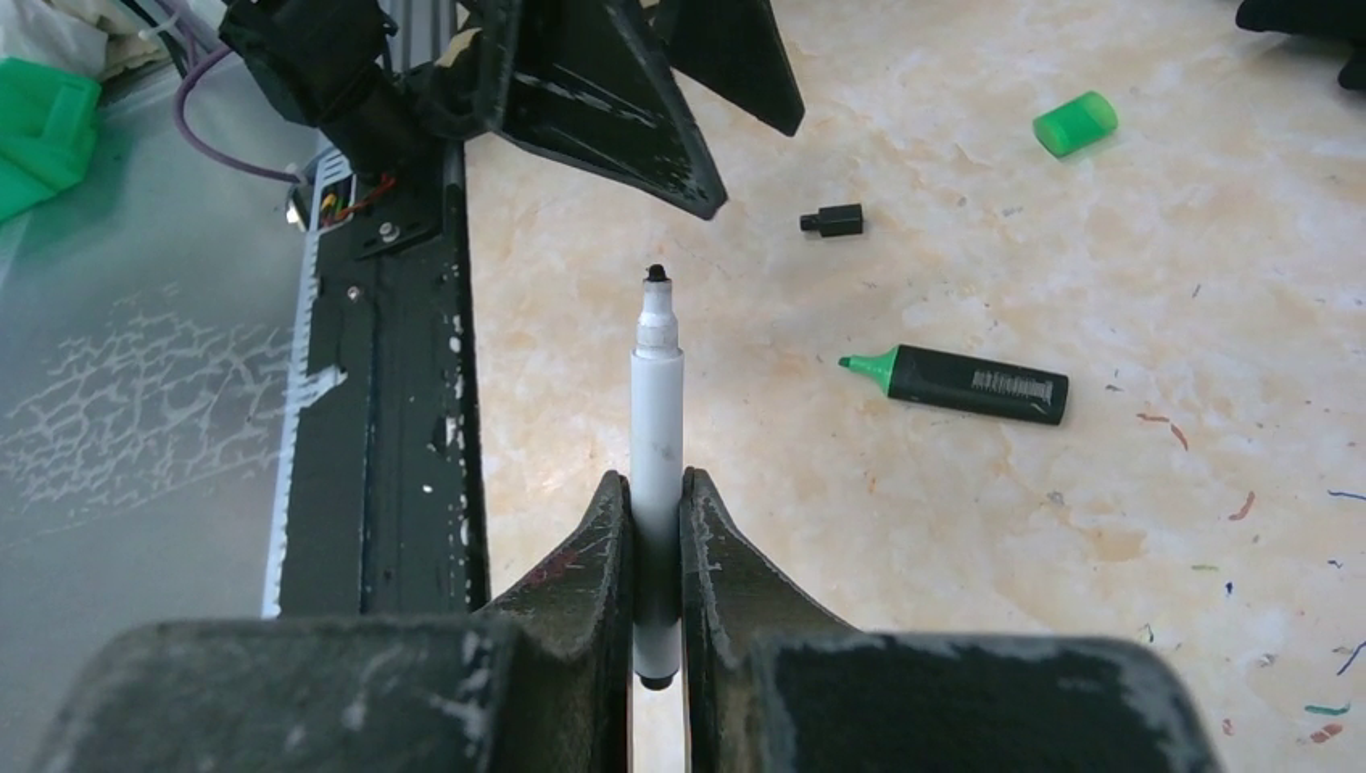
The depth of the green cap seen at (1073, 124) is 356 millimeters.
The camera is separated from the thick black-barrelled marker seen at (927, 377) by 314 millimeters.
The thick black-barrelled marker seen at (927, 377) measures 25 millimeters across.
At full length, the thick black-barrelled marker seen at (927, 377) measures close to 98 millimeters.
